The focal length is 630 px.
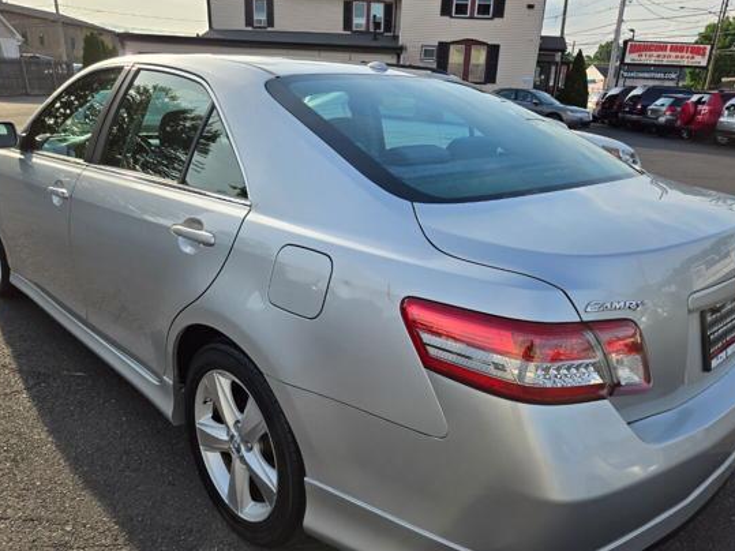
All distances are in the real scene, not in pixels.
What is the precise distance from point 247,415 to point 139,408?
1263 millimetres

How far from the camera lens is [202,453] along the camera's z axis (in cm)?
234

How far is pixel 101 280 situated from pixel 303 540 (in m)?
1.40

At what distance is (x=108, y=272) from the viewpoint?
2.66 meters

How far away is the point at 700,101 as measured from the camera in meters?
21.2

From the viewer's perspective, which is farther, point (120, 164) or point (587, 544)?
point (120, 164)

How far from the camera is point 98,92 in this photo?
3.10m

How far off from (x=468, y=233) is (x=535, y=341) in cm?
35

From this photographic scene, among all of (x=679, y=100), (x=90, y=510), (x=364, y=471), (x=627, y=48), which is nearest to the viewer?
(x=364, y=471)

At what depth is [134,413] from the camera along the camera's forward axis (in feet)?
9.91

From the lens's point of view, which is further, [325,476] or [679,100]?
[679,100]

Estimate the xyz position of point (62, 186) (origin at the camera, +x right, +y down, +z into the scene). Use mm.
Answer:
(-1434, -419, 2986)

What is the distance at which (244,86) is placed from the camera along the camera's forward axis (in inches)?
88.5

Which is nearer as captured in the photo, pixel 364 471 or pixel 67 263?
pixel 364 471

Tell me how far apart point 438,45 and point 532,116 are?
28747 mm

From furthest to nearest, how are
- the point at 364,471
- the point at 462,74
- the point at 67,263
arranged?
1. the point at 462,74
2. the point at 67,263
3. the point at 364,471

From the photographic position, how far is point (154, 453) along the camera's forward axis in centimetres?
273

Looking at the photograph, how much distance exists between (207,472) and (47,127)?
2.23 m

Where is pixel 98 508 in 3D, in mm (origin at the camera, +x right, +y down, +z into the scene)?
(-1021, 884, 2386)

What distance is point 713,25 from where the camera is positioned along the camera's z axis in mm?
78943

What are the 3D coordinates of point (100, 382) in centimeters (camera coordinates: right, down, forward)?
(-139, 56, 329)

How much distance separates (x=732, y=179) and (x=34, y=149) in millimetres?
12126

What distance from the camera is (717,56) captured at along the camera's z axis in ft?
249
